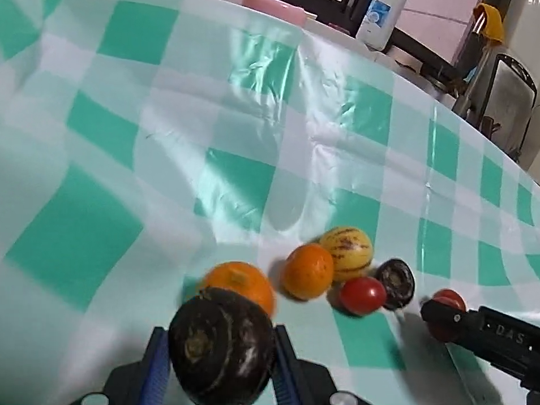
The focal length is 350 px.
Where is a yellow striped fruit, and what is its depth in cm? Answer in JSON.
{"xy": [347, 245], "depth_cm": 24.8}
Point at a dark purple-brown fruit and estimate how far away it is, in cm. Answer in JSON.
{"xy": [221, 357], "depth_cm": 10.1}
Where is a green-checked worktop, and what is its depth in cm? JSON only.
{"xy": [86, 229], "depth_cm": 14.8}
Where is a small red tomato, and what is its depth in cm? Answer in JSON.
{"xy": [363, 296], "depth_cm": 23.8}
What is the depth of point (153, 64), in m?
0.25
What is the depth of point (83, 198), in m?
0.14
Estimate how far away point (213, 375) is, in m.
0.10
